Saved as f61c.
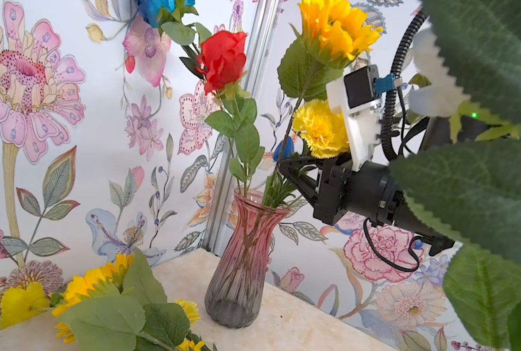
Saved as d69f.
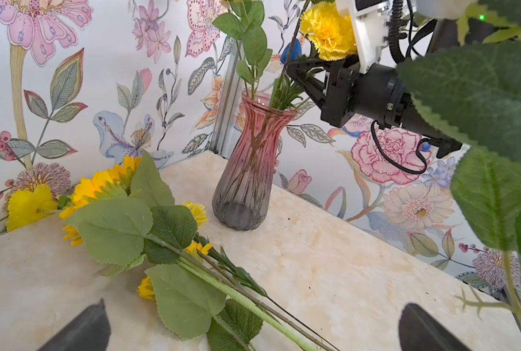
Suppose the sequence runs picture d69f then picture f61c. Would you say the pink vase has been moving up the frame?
no
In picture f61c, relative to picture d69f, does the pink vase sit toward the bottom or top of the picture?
bottom
